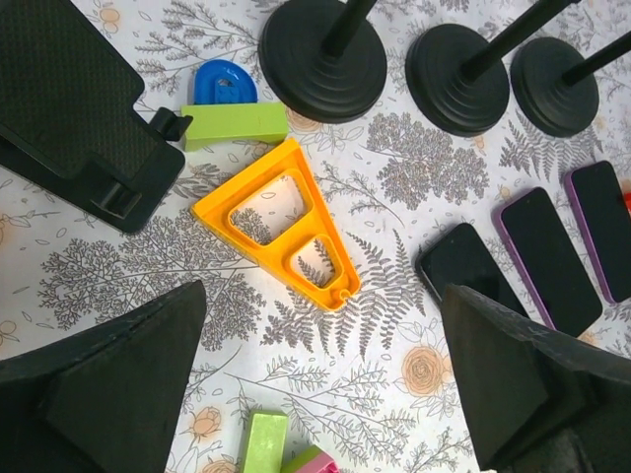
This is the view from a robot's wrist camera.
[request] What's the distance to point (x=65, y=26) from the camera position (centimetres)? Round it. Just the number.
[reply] 20
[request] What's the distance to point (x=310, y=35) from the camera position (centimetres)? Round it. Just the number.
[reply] 35
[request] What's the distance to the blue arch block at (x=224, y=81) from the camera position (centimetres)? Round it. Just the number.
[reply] 32
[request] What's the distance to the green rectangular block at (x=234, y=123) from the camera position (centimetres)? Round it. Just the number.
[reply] 31
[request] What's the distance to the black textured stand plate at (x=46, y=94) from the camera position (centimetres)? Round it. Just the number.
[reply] 20
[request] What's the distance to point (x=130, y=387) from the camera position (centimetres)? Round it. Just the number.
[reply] 10
